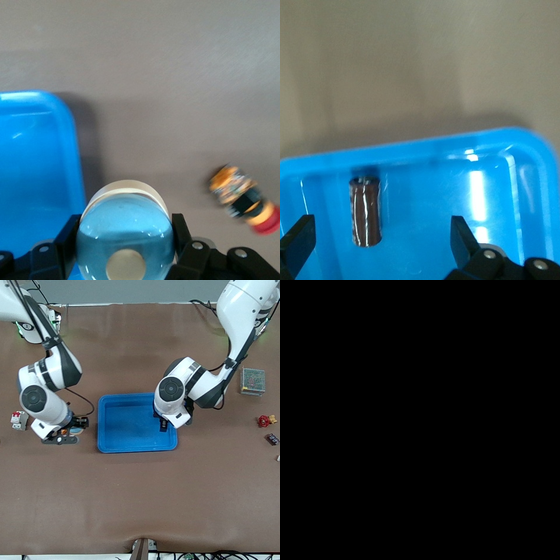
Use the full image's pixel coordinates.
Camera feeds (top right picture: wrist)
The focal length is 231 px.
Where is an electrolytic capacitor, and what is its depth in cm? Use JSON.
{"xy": [365, 211], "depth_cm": 20.8}
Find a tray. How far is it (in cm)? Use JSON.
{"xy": [502, 192], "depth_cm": 20.9}
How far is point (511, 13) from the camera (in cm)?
18.9
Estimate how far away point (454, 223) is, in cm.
14.1
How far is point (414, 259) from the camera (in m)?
0.24
